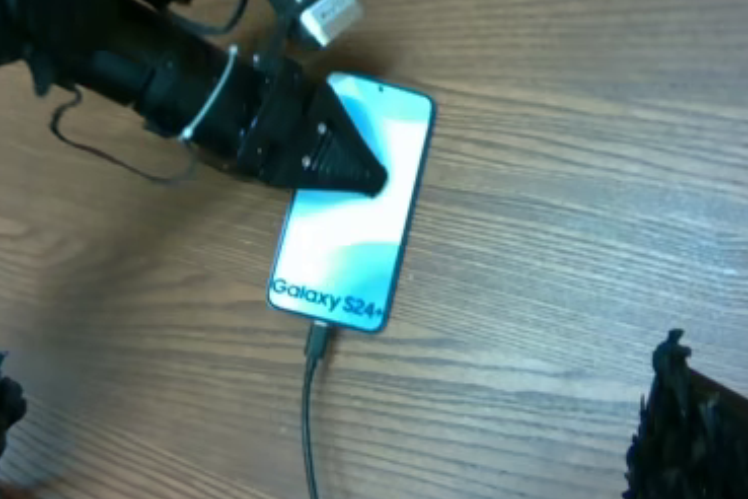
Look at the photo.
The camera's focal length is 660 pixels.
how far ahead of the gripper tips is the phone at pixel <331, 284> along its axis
10.7 inches
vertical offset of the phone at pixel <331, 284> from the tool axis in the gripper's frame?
down by 6.9 inches
